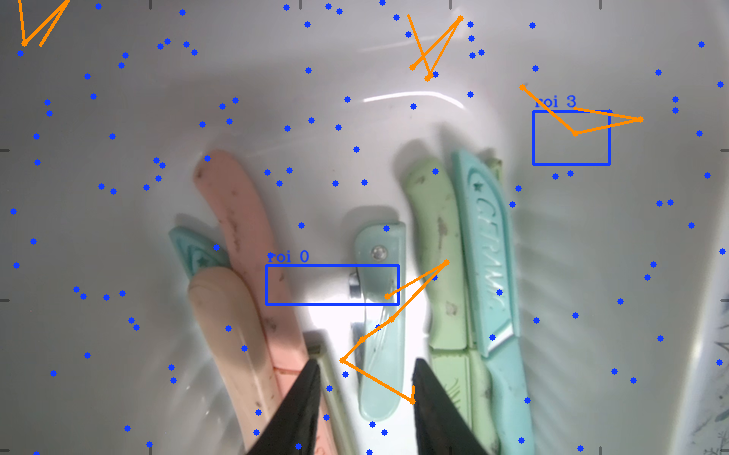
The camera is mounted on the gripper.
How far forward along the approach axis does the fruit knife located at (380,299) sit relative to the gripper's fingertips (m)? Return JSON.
{"answer_m": 0.027}
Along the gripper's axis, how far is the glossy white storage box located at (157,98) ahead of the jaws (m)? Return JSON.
{"answer_m": 0.036}
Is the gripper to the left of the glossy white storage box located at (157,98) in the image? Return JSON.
{"answer": false}
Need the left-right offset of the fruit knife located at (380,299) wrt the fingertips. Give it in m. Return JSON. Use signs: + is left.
{"left_m": -0.007}
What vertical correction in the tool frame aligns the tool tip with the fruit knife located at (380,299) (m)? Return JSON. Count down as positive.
{"down_m": -0.009}
